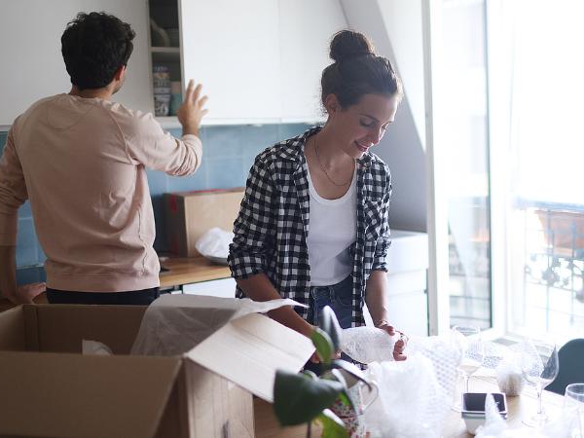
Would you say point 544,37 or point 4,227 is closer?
point 4,227

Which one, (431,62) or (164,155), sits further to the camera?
(431,62)

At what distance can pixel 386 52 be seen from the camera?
11.6 ft

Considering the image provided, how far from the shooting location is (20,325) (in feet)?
4.58

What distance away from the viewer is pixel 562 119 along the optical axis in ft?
14.1

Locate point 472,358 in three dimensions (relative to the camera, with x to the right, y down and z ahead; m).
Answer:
(0.40, 0.31, 1.71)

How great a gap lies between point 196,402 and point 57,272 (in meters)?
1.13

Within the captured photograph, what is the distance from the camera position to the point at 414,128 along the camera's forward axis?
11.9 feet

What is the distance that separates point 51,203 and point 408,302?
196cm

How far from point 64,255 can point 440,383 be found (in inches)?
42.2

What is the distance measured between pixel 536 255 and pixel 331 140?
3019 mm

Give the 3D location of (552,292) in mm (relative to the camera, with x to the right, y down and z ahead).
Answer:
(1556, 439, 4555)

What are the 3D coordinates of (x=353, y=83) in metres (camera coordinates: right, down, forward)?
(0.15, -0.32, 1.83)

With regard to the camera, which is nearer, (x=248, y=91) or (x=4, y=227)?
(x=4, y=227)

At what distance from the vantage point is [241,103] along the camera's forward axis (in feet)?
10.8

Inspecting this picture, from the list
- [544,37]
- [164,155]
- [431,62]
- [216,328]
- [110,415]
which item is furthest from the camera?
[544,37]

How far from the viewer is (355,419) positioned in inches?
53.2

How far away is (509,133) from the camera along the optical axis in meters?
4.54

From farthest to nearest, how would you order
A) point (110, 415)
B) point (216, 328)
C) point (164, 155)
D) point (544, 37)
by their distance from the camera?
point (544, 37)
point (164, 155)
point (216, 328)
point (110, 415)

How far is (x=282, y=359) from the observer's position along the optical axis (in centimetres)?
115

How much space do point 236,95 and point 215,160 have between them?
502mm

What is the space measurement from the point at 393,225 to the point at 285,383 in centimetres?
321

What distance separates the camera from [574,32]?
163 inches
